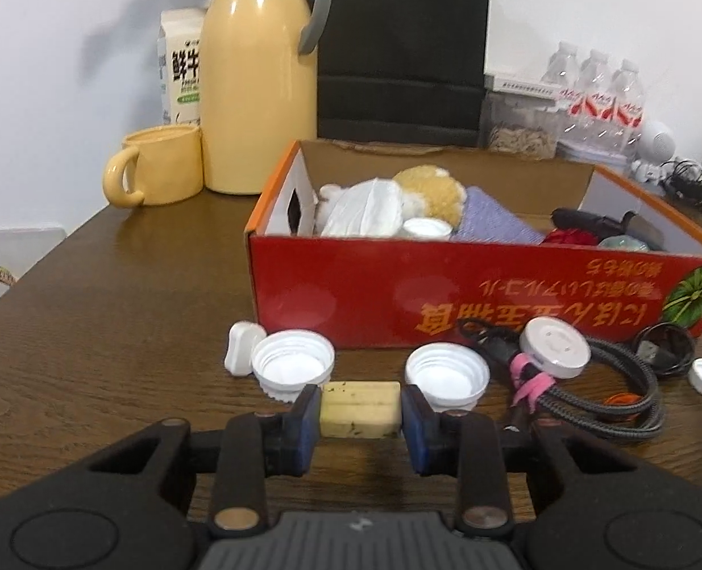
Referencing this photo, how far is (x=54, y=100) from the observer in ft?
2.08

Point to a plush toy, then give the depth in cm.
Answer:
(430,187), 32.1 cm

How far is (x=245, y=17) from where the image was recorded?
36.7 centimetres

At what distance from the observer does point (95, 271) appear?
312 mm

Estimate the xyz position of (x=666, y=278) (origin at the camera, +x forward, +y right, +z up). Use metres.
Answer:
(0.212, 0.197, 0.005)

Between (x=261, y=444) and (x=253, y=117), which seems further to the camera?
(x=253, y=117)

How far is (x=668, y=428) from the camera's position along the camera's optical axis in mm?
176

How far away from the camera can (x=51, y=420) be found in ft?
0.58

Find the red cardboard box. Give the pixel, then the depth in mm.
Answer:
[478, 291], 215 mm

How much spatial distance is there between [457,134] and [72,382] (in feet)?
1.75

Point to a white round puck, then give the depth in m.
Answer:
(556, 349), 0.202 m

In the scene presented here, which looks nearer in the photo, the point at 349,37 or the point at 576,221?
the point at 576,221

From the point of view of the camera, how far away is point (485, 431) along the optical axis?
0.09m

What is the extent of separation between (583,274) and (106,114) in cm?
80.2

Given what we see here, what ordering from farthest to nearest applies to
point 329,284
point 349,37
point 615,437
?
1. point 349,37
2. point 329,284
3. point 615,437

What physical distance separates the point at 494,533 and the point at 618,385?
20.5 cm

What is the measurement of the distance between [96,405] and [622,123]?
776 mm

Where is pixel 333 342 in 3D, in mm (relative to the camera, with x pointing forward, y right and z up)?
(233, -10, -31)

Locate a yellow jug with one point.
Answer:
(257, 82)

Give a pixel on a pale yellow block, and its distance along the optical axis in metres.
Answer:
(360, 411), 0.134 metres

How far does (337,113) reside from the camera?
1.811 feet

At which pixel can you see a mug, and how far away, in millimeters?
[158, 167], 419 millimeters

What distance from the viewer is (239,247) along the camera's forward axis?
348 mm
